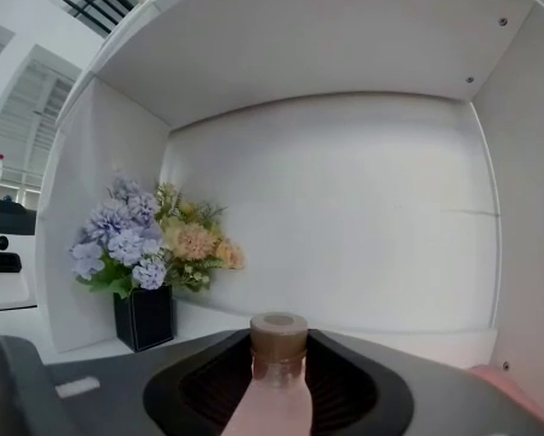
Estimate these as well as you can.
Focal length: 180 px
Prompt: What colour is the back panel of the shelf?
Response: The back panel of the shelf is white.

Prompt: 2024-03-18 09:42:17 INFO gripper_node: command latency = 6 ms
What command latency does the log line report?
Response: The log line reports a command latency of 6 ms.

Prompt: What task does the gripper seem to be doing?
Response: It seems to be holding a bottle in front of a shelf, perhaps to place it there or after picking it up.

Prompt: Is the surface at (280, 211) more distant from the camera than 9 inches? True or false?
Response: true

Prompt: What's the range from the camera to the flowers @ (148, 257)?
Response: approximately 7.8 inches

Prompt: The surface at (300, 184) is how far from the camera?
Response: approximately 12.6 inches

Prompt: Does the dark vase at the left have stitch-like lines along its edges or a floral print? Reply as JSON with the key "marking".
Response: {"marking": "stitch-like lines along its edges"}

